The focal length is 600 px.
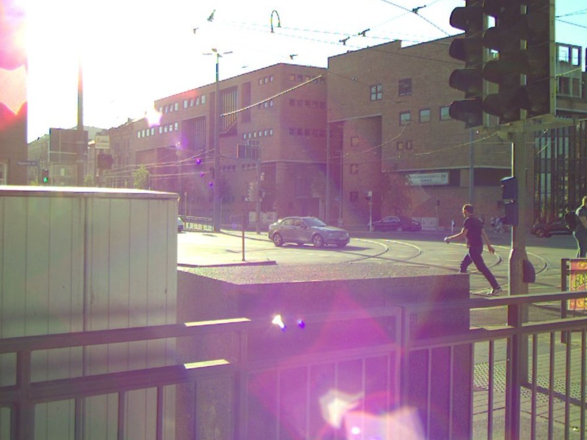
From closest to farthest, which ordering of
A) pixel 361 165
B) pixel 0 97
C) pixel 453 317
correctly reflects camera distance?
pixel 453 317
pixel 0 97
pixel 361 165

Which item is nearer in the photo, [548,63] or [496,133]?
[548,63]

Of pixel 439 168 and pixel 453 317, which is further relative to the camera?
pixel 439 168

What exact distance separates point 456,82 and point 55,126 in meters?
29.3

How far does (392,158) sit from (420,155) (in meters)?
3.55

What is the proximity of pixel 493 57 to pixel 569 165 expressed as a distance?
69.7 meters

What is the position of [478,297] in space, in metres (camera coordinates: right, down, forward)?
(3.28, 1.33, 11.20)

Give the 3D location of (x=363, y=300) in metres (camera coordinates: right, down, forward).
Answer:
(1.18, 1.34, 10.57)

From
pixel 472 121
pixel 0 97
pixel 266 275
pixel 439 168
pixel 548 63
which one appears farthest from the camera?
pixel 439 168

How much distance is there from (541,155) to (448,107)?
6808cm

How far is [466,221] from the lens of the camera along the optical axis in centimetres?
1244

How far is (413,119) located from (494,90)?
217 ft

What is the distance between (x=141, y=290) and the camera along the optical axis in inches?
440

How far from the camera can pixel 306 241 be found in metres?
28.4

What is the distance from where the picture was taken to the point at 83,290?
1105 cm

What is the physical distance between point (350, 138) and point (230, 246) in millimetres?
56817

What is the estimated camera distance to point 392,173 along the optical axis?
64.5 meters

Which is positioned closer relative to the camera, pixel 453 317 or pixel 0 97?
pixel 453 317

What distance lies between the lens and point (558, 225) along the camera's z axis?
16.7 meters

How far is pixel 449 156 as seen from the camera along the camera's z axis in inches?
2608

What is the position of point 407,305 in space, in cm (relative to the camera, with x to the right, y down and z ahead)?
(182, 134, 1007)

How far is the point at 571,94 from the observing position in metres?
72.9

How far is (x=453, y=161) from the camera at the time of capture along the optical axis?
6609cm
